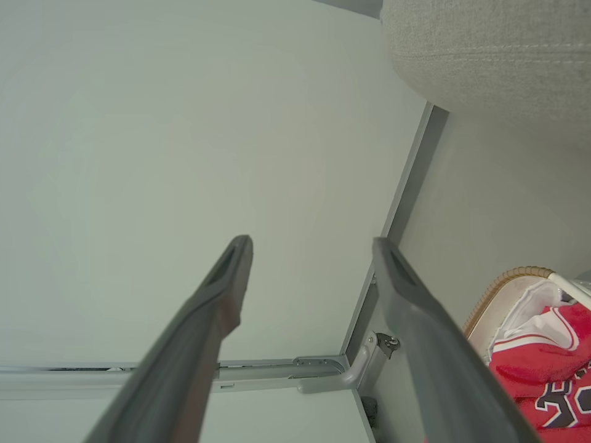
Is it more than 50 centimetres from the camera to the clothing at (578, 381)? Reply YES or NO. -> NO
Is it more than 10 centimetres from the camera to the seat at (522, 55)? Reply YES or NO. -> YES
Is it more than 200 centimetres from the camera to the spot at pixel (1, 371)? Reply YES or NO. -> NO
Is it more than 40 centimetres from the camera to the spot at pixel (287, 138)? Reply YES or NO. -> YES
